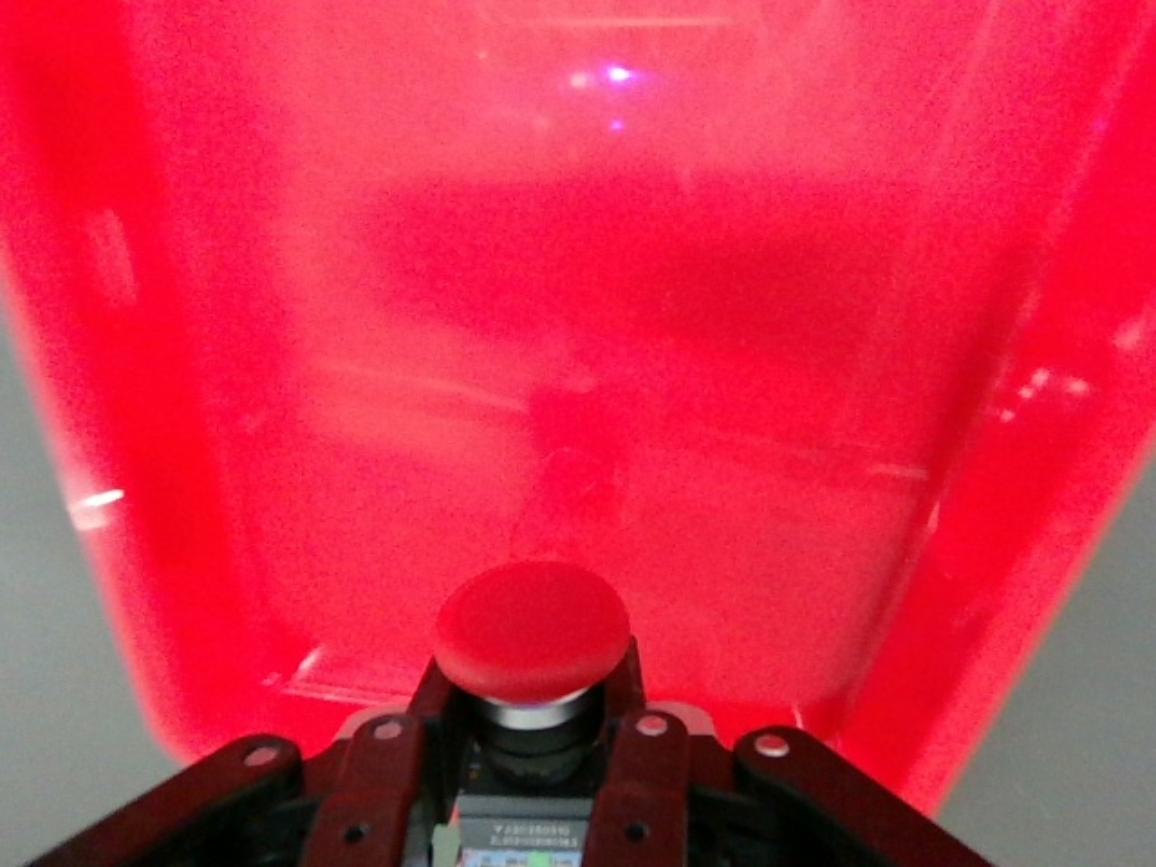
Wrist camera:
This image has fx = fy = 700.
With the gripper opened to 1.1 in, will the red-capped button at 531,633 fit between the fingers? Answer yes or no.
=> No.
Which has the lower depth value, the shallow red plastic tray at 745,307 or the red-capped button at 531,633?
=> The red-capped button.
